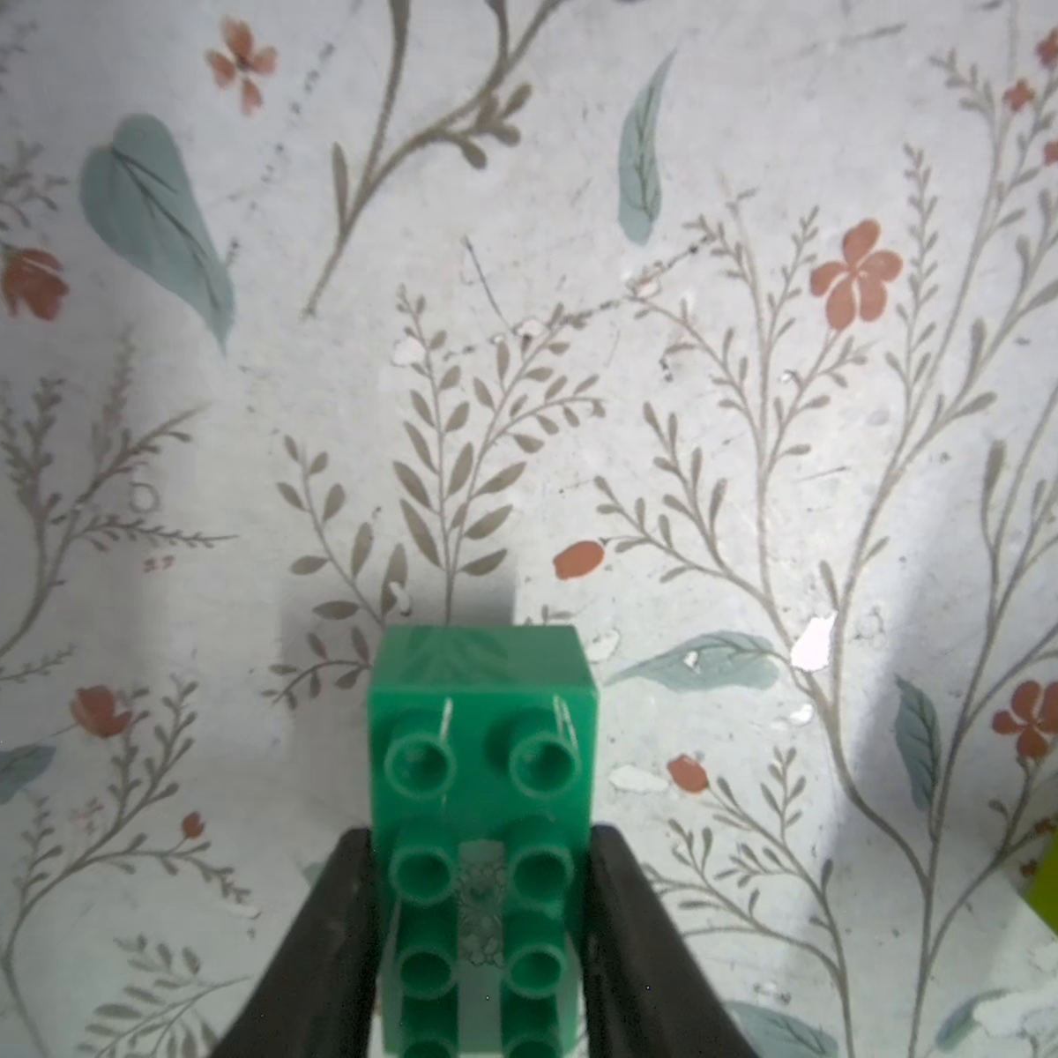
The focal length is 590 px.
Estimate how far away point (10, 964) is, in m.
0.133
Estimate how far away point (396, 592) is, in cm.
10.5
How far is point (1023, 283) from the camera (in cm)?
8.9
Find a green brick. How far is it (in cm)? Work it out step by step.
Position in the image: (480, 703)
Edge pixels: (373, 841), (588, 841)
Span in pixels = 588 − 373 = 215 px
Actual span ≈ 2.9 cm
Distance = focal length × actual span ÷ span in pixels = 590 × 2.9 ÷ 215 = 8.0 cm
